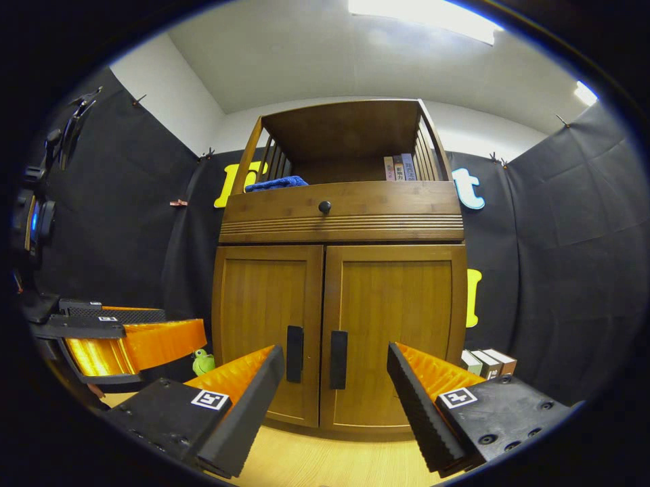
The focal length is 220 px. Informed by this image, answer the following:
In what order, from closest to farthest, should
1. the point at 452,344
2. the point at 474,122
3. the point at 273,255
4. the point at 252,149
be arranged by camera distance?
the point at 452,344 < the point at 273,255 < the point at 252,149 < the point at 474,122

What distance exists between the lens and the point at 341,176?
913mm

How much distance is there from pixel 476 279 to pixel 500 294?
18.9 cm

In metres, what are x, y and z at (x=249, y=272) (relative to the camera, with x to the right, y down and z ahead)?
(-0.166, 0.071, 0.452)

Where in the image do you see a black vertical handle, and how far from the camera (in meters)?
(294, 353), 0.356 meters

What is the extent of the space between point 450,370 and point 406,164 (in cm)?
76.9

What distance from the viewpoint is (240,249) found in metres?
0.469

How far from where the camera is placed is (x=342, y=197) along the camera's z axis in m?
0.457

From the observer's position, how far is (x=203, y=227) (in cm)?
97.0

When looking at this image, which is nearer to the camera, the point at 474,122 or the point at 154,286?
the point at 154,286

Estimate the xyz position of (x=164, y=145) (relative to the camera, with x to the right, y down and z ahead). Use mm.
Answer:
(-861, -600, 803)

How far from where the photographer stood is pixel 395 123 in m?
0.672

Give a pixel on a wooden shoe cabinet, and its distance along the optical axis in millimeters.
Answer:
(339, 210), 447 millimeters

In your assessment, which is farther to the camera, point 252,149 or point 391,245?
point 252,149

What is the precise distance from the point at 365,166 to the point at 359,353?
32.93 inches

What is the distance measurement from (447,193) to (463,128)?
170.8 cm

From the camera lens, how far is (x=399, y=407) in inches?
11.89

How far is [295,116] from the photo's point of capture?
68.8cm

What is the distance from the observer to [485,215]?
895mm
